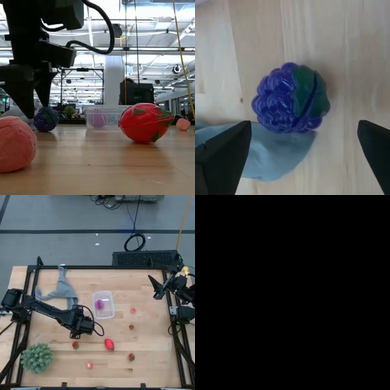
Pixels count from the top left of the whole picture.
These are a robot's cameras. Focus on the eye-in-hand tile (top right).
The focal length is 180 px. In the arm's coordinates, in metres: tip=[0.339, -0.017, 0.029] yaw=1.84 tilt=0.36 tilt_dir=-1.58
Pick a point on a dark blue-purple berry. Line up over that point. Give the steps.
Dark blue-purple berry: pixel (290, 97)
Spot straight below the gripper: (306, 129)
Offset right in the picture ≈ -0.009 m
Offset up in the picture ≈ 0.020 m
Picture right, in the arm's axes = (cos(yaw), sin(yaw)) = (cos(1.84), sin(1.84)) = (-0.266, 0.964)
Picture up, in the arm's axes = (-sin(yaw), cos(yaw)) = (-0.964, -0.266)
Move = offset right × picture right + offset up × picture up = -0.009 × (-0.266, 0.964) + 0.020 × (-0.964, -0.266) = (-0.017, -0.014) m
Goal = tip + move = (0.339, -0.017) + (-0.017, -0.014) = (0.322, -0.031) m
Distance to move = √((-0.017)² + (-0.014)²) = 0.022 m
Lined up to begin with (within 0.02 m)? 0.022 ≥ 0.02, so no
